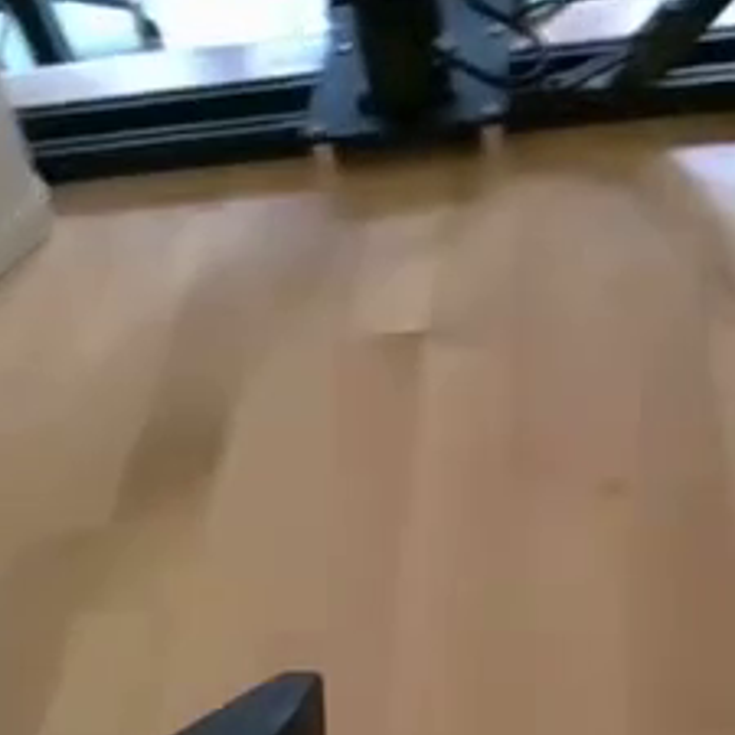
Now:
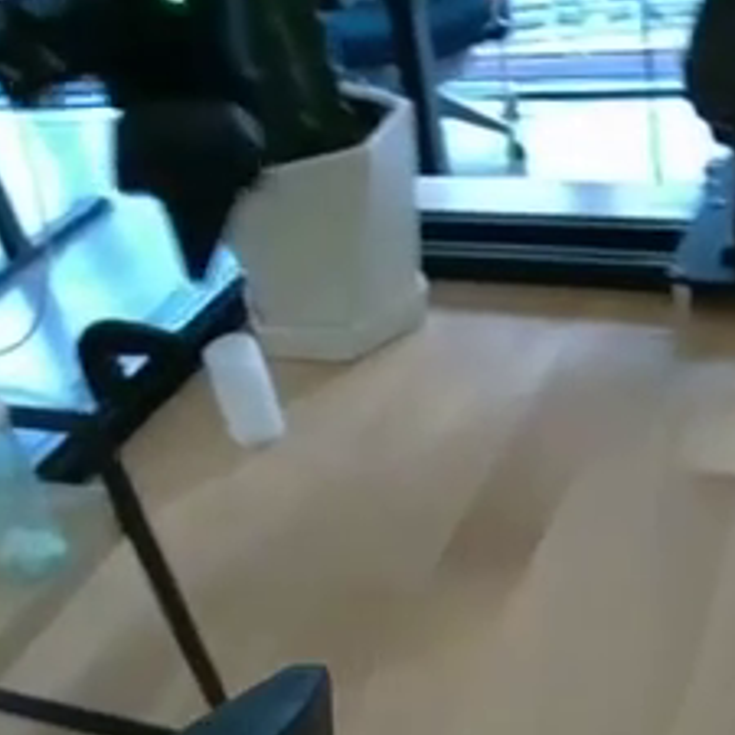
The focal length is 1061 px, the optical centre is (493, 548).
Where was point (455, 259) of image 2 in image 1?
[76, 156]
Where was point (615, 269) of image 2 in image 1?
[249, 138]
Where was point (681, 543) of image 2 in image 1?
[369, 415]
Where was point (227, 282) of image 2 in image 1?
out of view
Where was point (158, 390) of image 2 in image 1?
out of view
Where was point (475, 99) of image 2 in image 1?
out of view
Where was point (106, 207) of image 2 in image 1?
out of view
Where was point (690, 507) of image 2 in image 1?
[373, 376]
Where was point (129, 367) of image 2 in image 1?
out of view
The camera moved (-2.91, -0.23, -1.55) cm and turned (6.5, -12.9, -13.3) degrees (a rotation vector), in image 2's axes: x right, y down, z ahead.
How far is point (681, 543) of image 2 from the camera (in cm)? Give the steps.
Match in image 1: (369, 415)
Lens distortion: small
With the camera's turn undone = (369, 415) rotated by (-6.5, 12.9, 13.3) degrees = (627, 538)
Parallax in x = 627 - 681 = -54 px
Pixels from centre = 627 - 493 = 134 px
Depth = (focal length × move right - pixels from centre × move ahead) / parallax = (1061 × (-2.91) - 134 × (-1.55)) / (-54) = (-3087.51 - (-207.7)) / (-54) = -2879.81 / (-54) = 53.3 cm
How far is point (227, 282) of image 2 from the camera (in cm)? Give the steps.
Match in image 1: out of view, so can't triangulate
Estimated depth ≈ 79.0 cm
